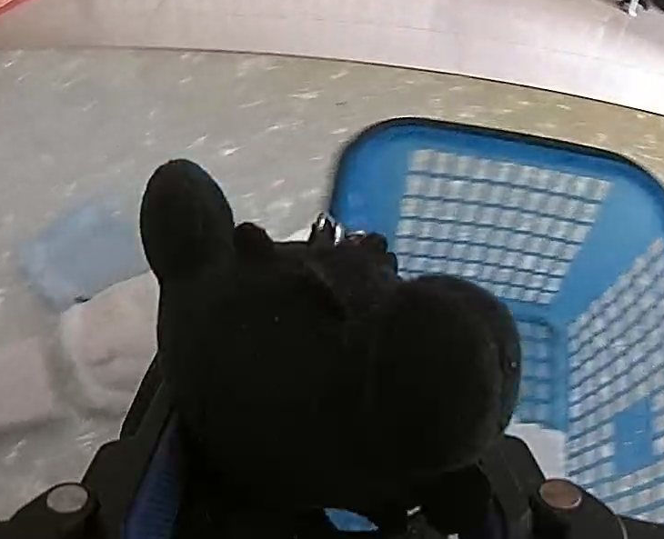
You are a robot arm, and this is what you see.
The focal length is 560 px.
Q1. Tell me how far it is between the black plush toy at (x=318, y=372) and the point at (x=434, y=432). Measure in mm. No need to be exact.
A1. Approx. 19 mm

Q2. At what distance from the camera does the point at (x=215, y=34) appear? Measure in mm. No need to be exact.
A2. Approx. 1214 mm

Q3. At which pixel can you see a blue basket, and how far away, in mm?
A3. (x=626, y=206), 268 mm

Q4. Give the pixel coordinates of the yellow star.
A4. I don't see a yellow star.

